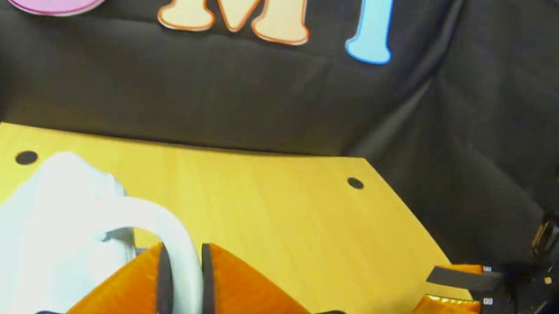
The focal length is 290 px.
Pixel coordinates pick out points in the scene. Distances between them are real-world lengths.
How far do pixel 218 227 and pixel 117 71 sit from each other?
1.396 ft

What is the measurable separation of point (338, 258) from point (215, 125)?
1.521 feet

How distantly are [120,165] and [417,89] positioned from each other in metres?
0.93

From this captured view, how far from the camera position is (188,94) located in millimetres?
617

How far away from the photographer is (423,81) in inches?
34.22

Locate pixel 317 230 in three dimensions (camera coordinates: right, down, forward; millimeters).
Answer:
(92, 183, 624)

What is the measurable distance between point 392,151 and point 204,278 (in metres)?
1.00

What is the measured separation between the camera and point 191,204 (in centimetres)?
55.2

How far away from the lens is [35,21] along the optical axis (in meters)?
0.35

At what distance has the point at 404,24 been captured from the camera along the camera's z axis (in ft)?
2.40

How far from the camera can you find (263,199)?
0.65 metres

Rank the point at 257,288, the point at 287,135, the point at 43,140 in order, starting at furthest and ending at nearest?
the point at 287,135, the point at 43,140, the point at 257,288

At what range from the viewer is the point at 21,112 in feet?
1.56

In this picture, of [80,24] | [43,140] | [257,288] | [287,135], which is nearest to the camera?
[257,288]

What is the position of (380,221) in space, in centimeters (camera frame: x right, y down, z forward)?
(28.3, 19.7, 73.5)

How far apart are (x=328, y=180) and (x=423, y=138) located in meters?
0.40

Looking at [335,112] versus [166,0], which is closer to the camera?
[166,0]

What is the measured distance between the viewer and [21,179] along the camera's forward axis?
39.5 cm

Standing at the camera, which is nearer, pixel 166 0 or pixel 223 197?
pixel 166 0

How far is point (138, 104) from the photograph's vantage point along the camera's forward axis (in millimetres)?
587

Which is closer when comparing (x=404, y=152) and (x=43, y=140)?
(x=43, y=140)

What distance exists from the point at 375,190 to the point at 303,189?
0.881 ft

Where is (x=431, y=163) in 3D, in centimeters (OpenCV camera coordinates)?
(56.0, 4.3, 94.8)
